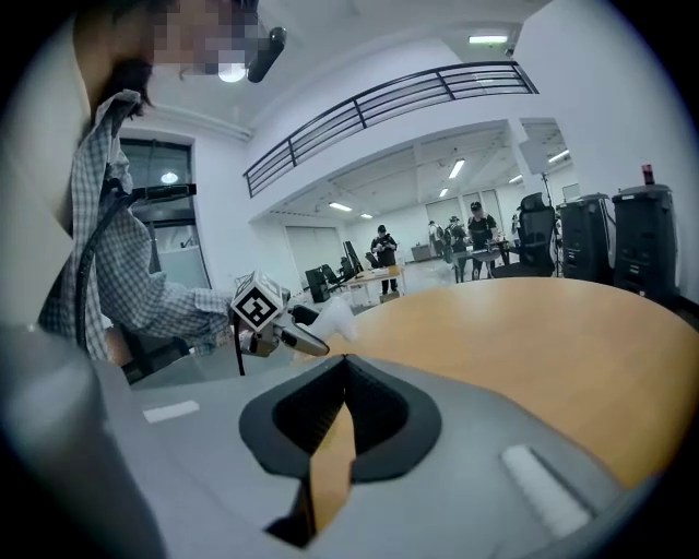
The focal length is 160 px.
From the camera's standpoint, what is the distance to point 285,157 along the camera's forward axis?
278.5 cm

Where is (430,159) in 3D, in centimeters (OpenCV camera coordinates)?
(168.0, -235.5, 276.8)

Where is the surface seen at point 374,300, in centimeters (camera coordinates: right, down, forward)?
(55.7, 58.0, 358.5)

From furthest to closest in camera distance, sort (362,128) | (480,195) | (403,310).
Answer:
(480,195) > (362,128) > (403,310)

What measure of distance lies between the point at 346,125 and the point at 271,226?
3.025 m

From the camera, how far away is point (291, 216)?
4.728 m

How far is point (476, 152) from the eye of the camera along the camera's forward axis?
244.8 centimetres

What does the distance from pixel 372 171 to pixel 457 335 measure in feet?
11.392

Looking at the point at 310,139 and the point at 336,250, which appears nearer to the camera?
the point at 310,139

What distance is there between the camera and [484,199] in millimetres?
4391

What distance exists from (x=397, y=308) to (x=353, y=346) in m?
0.244

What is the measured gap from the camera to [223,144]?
2.754 meters

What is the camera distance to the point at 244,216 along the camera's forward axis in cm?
336.1

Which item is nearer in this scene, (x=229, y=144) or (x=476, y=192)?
(x=229, y=144)

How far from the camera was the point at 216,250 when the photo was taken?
2.765m

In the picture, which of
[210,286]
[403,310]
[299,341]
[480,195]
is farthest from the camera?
[480,195]

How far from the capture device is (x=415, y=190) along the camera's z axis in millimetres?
4500

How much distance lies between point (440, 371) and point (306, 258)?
203.04 inches

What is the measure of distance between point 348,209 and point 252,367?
4433mm

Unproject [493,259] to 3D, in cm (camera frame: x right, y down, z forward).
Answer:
(194.4, -20.7, 179.8)

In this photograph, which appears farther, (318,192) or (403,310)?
(318,192)

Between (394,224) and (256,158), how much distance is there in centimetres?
491.3

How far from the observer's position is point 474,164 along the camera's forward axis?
2.996 m
